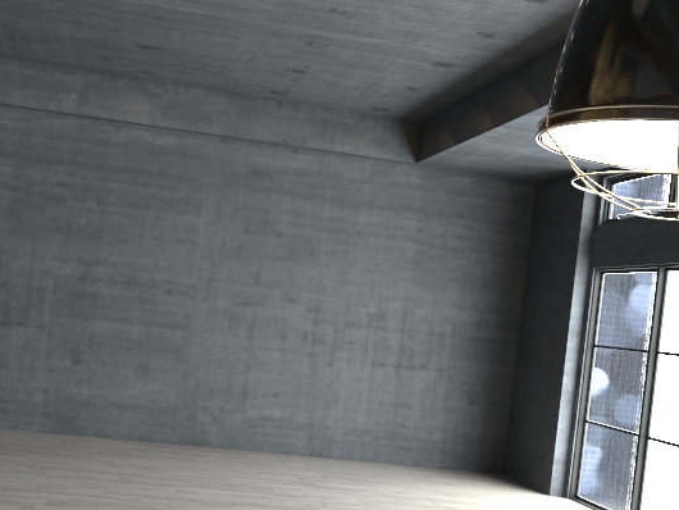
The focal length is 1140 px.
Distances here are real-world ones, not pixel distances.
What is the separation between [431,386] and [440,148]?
3.14m

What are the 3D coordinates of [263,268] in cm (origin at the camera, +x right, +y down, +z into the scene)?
(-95, 17, 1412)

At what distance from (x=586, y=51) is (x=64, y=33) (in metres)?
10.3

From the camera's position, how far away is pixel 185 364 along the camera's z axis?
1390 centimetres

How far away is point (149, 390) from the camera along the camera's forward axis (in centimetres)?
1380

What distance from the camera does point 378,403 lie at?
47.1 ft

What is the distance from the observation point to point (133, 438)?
1375cm

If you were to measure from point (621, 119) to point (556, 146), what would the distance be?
206mm

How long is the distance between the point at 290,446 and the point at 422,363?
6.53ft

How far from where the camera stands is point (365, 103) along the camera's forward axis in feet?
44.6

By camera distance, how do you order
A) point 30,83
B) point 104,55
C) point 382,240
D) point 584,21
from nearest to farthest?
point 584,21, point 104,55, point 30,83, point 382,240

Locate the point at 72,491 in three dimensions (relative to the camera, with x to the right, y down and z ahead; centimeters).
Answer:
(-232, 205, 978)

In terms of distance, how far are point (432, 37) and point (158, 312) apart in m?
5.40

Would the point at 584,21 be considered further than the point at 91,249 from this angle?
No

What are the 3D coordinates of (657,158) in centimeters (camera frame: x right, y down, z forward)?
(74, -22, 266)

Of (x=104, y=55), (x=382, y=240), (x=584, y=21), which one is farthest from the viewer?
(x=382, y=240)

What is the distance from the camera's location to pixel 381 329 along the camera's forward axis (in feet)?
47.2

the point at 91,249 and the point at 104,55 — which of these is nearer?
the point at 104,55

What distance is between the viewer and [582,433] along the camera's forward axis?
13.0 metres

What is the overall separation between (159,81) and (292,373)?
390cm

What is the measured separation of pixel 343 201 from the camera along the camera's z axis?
14.4 metres

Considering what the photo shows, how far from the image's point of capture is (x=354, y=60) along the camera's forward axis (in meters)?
11.5

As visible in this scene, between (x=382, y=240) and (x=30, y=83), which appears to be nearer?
(x=30, y=83)
